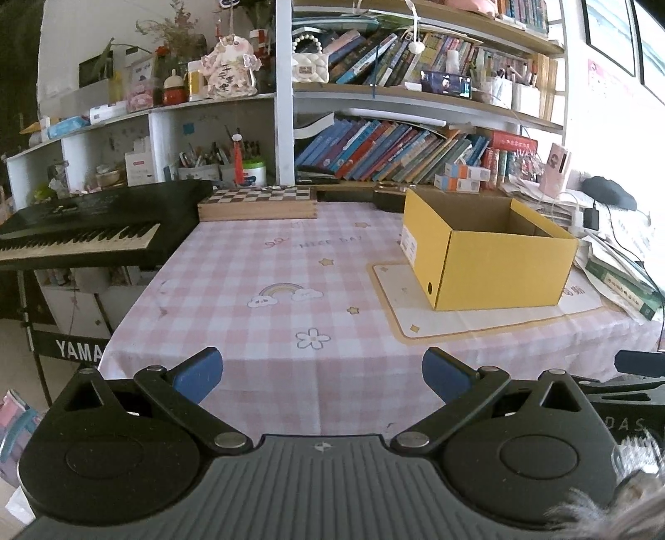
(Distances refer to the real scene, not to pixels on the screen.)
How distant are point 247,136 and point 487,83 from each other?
0.809 metres

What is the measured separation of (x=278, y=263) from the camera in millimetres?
525

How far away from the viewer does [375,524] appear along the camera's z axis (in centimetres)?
3.8

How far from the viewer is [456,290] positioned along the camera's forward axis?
0.389 m

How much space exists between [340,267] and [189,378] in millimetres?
425

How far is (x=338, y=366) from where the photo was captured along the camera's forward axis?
0.339 meters

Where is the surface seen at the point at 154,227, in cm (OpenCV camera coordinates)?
(-38.3, -11.2, 63.9)

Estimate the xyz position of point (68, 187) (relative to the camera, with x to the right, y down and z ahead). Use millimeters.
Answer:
(-918, -324, 816)

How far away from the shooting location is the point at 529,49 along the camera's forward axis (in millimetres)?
678

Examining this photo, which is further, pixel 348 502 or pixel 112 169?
pixel 112 169

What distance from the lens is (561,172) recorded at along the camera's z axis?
67.3 cm

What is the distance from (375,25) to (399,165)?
44.2 centimetres

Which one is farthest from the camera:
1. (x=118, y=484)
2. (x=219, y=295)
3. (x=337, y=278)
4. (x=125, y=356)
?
(x=337, y=278)

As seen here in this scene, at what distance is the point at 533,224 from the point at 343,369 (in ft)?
1.420

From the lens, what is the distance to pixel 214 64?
0.637m

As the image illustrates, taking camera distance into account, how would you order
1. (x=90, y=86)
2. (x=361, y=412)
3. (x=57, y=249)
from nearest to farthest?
(x=361, y=412)
(x=57, y=249)
(x=90, y=86)

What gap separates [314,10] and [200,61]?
0.361 m

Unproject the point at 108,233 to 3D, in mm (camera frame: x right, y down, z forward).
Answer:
(-526, -107, 635)

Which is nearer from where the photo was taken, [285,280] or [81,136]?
[285,280]

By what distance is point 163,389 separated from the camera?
7.8 cm

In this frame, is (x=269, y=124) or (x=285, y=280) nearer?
(x=285, y=280)

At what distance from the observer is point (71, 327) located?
3.580 ft

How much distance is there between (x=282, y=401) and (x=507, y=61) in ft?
3.730
